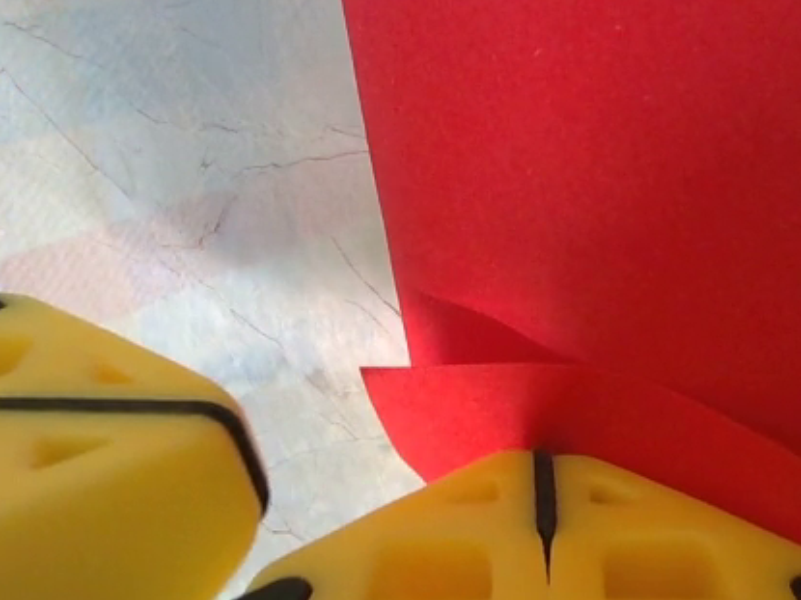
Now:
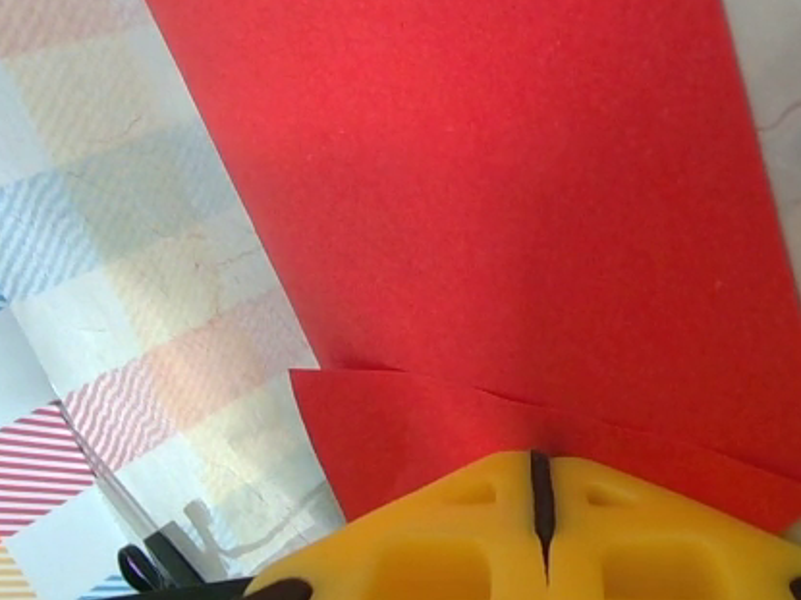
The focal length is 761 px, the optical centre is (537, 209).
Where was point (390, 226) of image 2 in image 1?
[654, 154]
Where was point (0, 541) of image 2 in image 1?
out of view
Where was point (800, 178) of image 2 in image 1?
moved
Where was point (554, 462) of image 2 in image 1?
on the gripper
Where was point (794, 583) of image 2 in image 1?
on the gripper
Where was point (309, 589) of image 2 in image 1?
on the gripper
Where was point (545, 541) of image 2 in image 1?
on the gripper
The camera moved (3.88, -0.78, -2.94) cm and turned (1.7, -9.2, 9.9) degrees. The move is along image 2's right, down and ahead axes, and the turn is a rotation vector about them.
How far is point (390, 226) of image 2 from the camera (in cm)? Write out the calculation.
In image 1: (654, 154)
Lens distortion: small
Corrected for the turn = (654, 154) rotated by (-1.7, 9.2, -9.9) degrees = (773, 144)
Shift in x = 773 - 390 = 383 px
Pixels from centre = 773 - 537 = 236 px
Depth = (focal length × move right - pixels from centre × move ahead) / shift = (761 × 3.88 - 236 × (-2.94)) / 383 = (2952.68 - (-693.84)) / 383 = 3646.52 / 383 = 9.5 cm
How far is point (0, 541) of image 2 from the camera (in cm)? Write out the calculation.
In image 1: out of view, so can't triangulate
Estimated depth ≈ 59.5 cm
